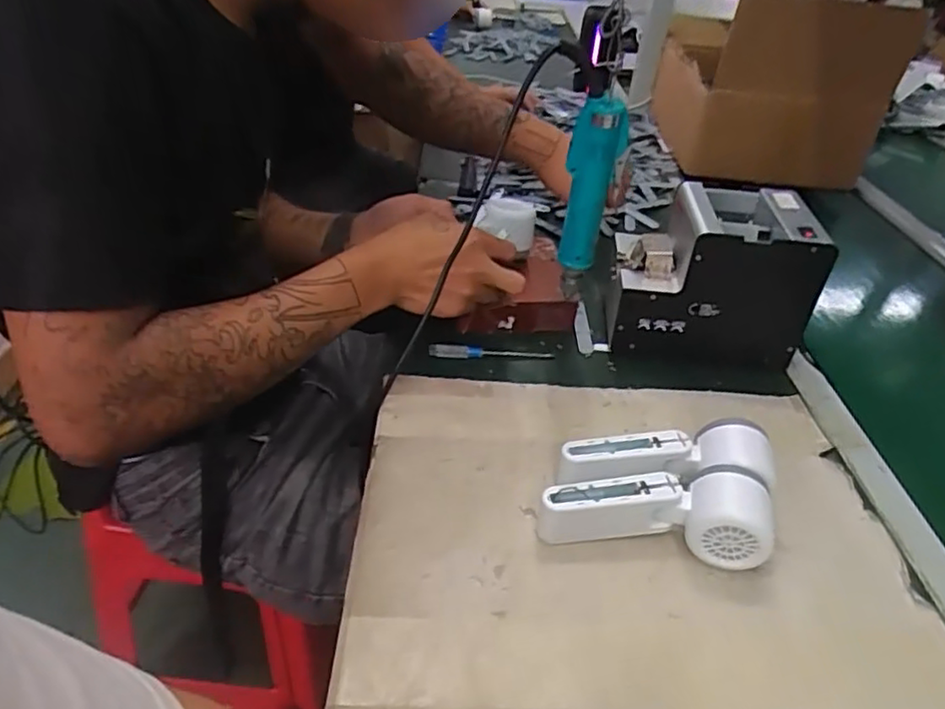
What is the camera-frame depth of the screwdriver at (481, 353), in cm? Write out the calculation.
Opposite edges: (428, 350), (554, 357)
Real size across the line of sight: about 12.7 cm
Apparent size = sqrt((554 - 428)^2 + (357 - 350)^2) = 126 px
Focal length: about 640 px
Depth = focal length * real size / apparent size = 640 * 12.7 / 126 = 64.5 cm
